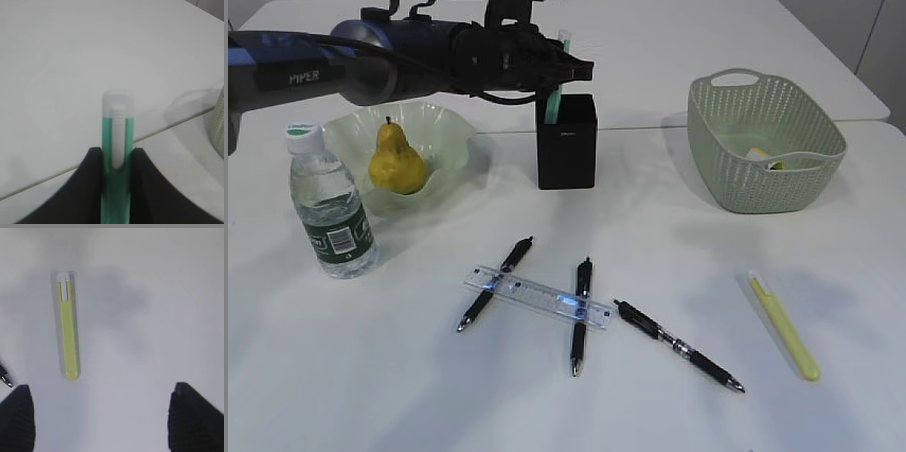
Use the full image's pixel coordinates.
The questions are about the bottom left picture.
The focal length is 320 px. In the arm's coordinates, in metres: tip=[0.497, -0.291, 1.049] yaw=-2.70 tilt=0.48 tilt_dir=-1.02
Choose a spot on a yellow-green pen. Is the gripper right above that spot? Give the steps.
Yellow-green pen: at (67, 325)
Spot straight below the gripper: (107, 358)
Error right in the image ≈ -0.046 m
Error up in the image ≈ 0.038 m
Image right, in the arm's axes = (cos(yaw), sin(yaw)) = (cos(-2.70), sin(-2.70)) = (-0.904, -0.427)
Image up, in the arm's axes = (-sin(yaw), cos(yaw)) = (0.427, -0.904)
Move = error right × image right + error up × image up = -0.046 × (-0.904, -0.427) + 0.038 × (0.427, -0.904) = (0.058, -0.015) m
Goal = tip + move = (0.497, -0.291) + (0.058, -0.015) = (0.555, -0.306) m
Length of the move = √(0.058² + (-0.015)²) = 0.060 m
Lined up (within 0.02 m)? 0.060 ≥ 0.02, so no
